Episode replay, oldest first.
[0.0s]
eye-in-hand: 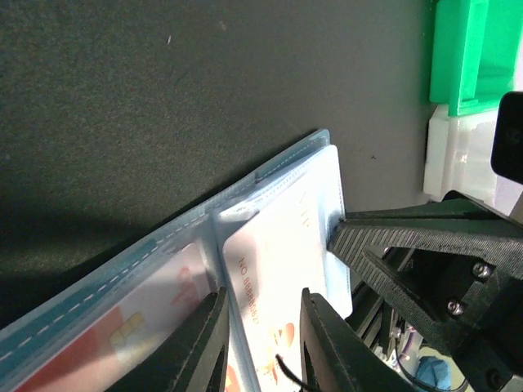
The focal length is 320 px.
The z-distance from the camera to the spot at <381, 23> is 198 mm.
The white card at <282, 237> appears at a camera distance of 113 mm.
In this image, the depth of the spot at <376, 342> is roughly 316 mm.
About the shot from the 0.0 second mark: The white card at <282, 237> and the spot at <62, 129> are 74 mm apart.
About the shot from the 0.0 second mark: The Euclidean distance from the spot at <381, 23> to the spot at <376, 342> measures 280 mm.
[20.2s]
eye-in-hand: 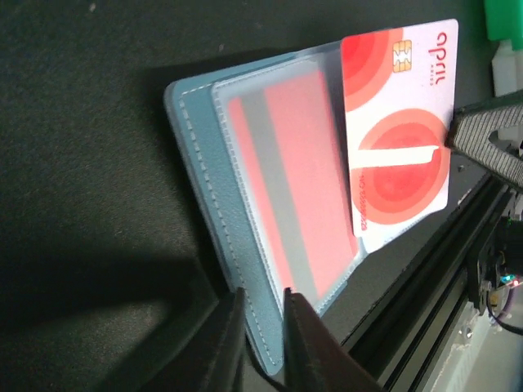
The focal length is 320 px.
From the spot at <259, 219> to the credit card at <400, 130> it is 78 mm.
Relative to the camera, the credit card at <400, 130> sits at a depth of 137 mm.
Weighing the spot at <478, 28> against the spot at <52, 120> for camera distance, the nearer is the spot at <52, 120>.
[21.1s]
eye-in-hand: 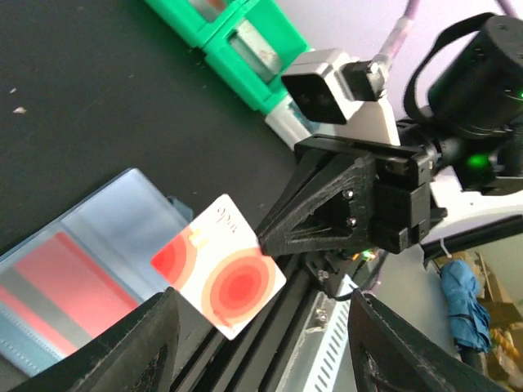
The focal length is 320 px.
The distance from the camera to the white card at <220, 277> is 178 mm.
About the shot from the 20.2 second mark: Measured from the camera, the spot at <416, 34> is 124 mm away.
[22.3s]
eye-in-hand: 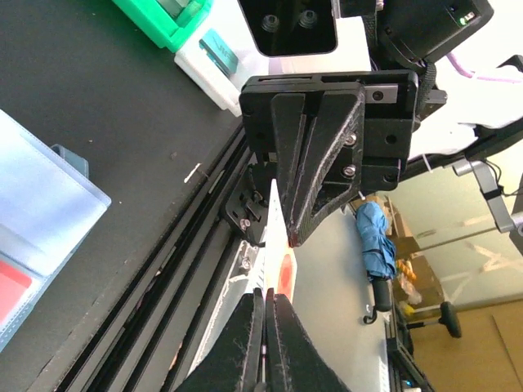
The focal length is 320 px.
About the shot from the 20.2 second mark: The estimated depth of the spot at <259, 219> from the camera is 102 mm.
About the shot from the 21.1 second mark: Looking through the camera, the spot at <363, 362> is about 83 mm away.
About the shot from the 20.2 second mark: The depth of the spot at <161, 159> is 89 mm.
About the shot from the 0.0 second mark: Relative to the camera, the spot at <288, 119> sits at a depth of 125 mm.
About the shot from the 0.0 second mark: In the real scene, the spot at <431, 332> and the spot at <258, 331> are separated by 91 mm, point to point.
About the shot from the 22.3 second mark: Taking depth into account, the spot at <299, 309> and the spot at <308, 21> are 387 mm apart.
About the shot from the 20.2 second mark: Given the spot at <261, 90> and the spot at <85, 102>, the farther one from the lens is the spot at <261, 90>.
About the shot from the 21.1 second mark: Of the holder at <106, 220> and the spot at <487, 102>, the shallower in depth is the spot at <487, 102>.
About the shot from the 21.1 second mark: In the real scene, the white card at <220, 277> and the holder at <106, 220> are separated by 118 mm, point to point.
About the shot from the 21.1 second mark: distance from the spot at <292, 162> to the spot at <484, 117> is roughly 303 mm
